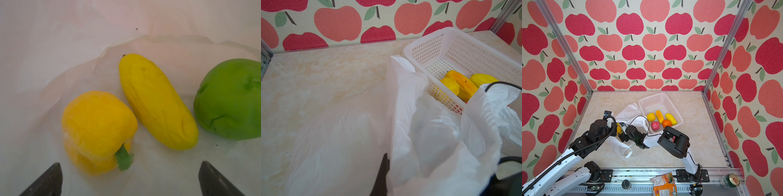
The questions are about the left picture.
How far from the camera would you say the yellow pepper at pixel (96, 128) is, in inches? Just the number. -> 4.7
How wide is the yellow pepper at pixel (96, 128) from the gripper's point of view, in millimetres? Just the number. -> 58
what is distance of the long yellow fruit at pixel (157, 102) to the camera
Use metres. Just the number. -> 0.152
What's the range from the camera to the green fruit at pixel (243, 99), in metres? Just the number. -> 0.126
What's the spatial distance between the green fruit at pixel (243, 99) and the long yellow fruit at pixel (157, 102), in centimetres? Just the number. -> 7.2
